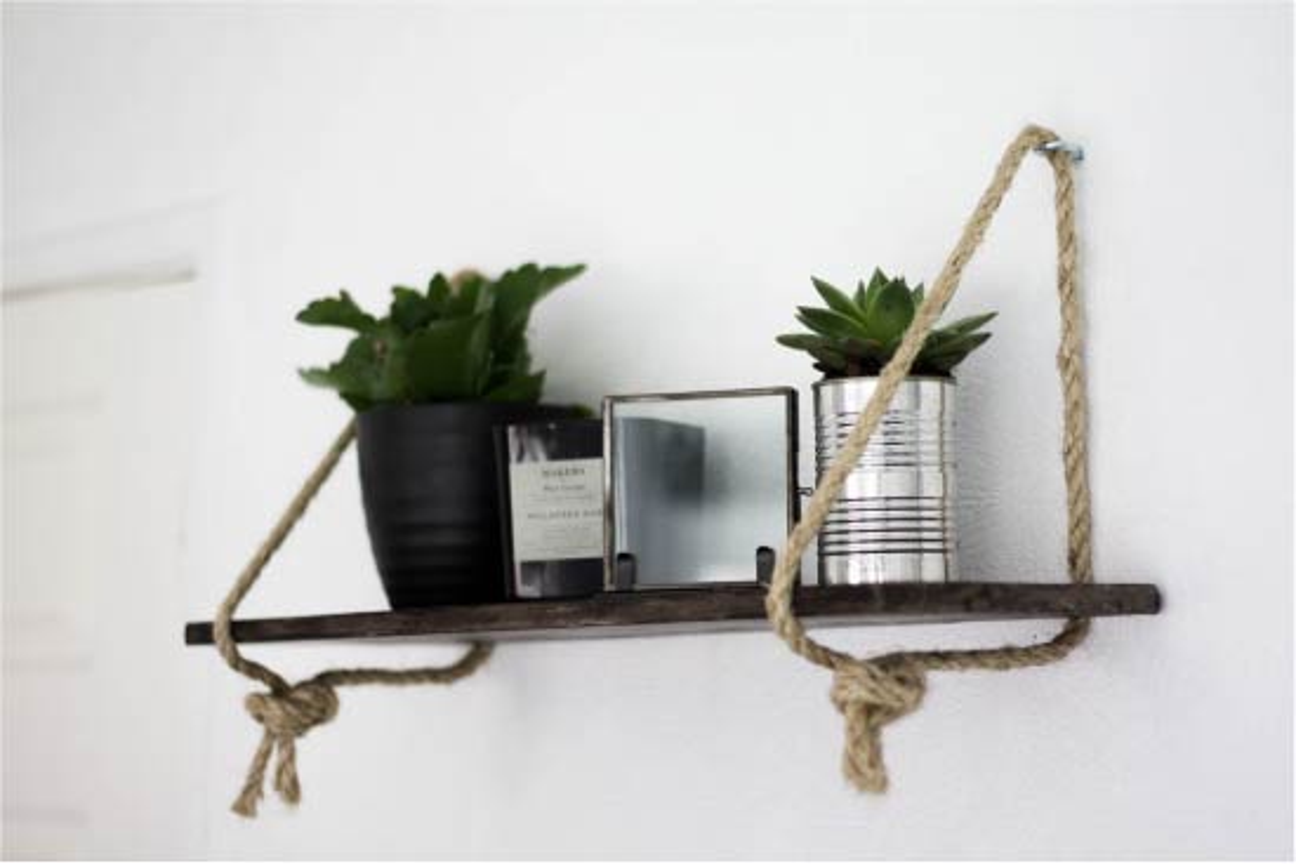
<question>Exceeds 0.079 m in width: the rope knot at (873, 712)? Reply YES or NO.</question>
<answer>NO</answer>
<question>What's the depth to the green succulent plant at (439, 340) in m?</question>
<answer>1.5 m</answer>
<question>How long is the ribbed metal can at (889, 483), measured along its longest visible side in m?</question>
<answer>0.1 m</answer>
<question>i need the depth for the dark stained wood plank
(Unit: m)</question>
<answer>1.3 m</answer>
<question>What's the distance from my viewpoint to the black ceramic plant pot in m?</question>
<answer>1.5 m</answer>
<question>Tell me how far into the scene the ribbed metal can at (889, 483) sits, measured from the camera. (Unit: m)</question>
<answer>1.4 m</answer>
